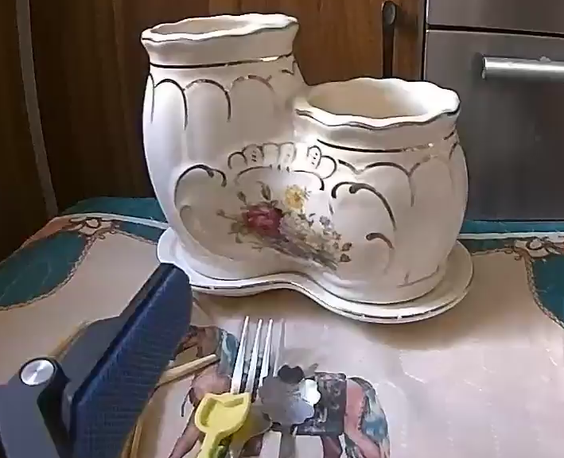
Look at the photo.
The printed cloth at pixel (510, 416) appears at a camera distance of 0.19 m.
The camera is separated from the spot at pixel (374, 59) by 0.45 m.
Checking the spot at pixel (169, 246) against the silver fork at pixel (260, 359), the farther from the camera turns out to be the spot at pixel (169, 246).
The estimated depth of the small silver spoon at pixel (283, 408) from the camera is 0.21 m.
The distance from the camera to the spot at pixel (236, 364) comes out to 0.24 m.
